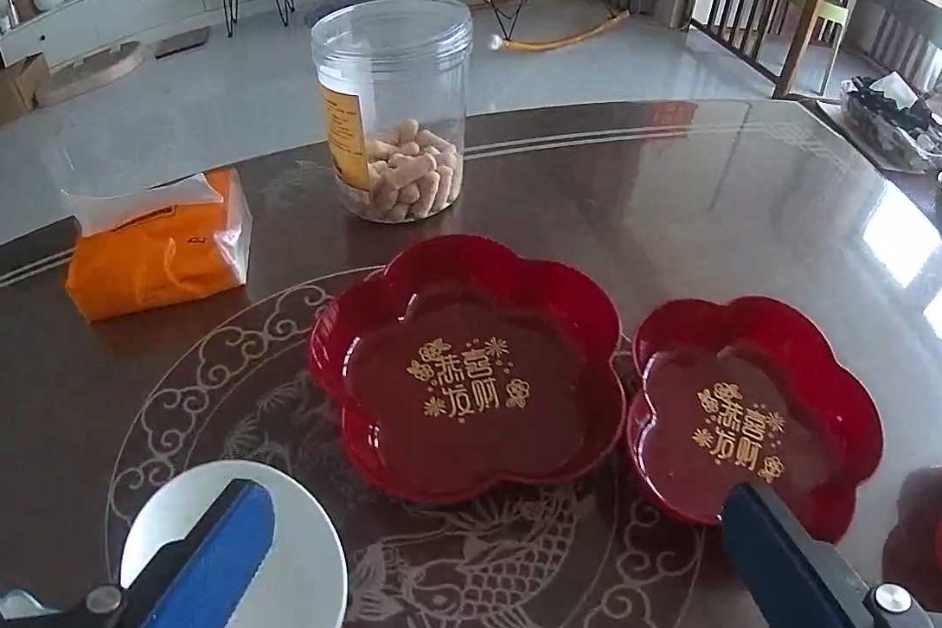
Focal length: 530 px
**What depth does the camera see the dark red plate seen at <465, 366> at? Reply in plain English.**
From where the picture was taken, the dark red plate seen at <465, 366> is about 32.2 cm away.

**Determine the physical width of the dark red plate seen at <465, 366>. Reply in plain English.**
The dark red plate seen at <465, 366> measures 17.2 cm across.

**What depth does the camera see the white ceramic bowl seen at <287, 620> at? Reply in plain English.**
The depth of the white ceramic bowl seen at <287, 620> is 18.8 cm.

